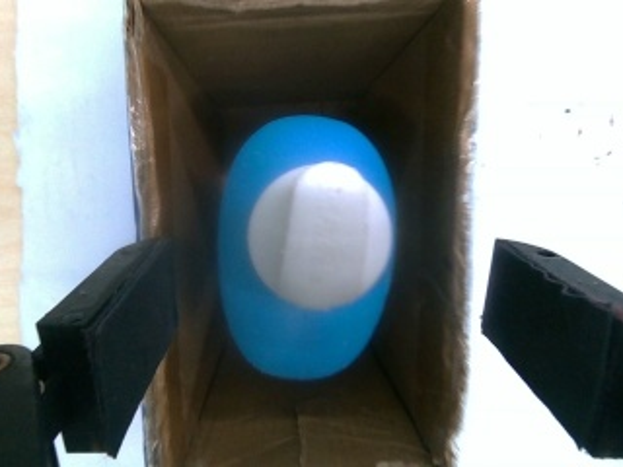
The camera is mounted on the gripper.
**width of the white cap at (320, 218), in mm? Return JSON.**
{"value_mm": 31}

